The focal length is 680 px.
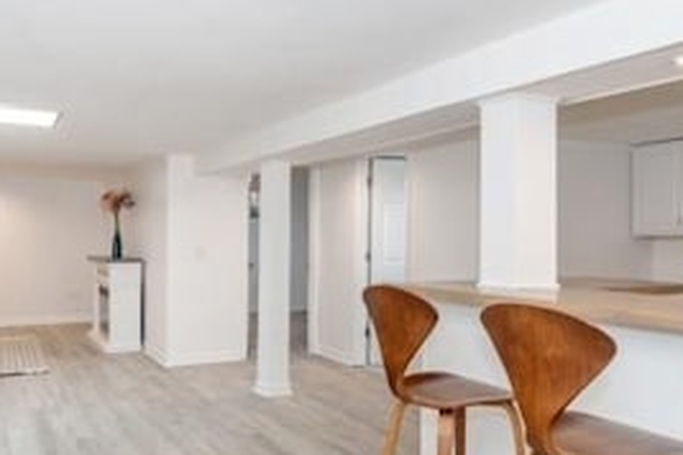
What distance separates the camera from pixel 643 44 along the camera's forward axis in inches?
88.2

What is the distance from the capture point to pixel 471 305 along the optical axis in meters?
2.78

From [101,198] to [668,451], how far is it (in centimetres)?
875

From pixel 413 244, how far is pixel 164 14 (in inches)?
179

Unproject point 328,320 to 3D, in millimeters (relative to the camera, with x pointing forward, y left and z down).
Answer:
(7291, 163, 1012)

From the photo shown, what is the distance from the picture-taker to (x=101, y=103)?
411 cm

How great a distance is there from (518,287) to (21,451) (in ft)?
10.0

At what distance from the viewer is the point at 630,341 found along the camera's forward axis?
2.23 m

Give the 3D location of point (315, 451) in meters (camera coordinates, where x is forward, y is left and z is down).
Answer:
(4.08, 0.17, 1.36)

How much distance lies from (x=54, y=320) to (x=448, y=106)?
25.4ft

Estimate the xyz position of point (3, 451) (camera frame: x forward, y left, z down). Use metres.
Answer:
(3.91, 2.03, 1.34)

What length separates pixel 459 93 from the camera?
9.93 feet

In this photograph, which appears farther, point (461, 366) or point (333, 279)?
point (333, 279)

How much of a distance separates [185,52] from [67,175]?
6553 mm

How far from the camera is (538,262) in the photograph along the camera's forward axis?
2.86 metres

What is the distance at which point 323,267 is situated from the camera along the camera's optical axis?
735 centimetres

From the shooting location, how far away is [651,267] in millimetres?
6272

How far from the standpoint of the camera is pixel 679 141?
18.9ft

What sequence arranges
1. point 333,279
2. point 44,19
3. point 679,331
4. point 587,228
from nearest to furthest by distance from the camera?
1. point 679,331
2. point 44,19
3. point 587,228
4. point 333,279

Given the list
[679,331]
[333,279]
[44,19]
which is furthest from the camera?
[333,279]

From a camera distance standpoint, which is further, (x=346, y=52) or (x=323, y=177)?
(x=323, y=177)

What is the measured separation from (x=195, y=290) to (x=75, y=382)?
1443 millimetres

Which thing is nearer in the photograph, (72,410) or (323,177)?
(72,410)
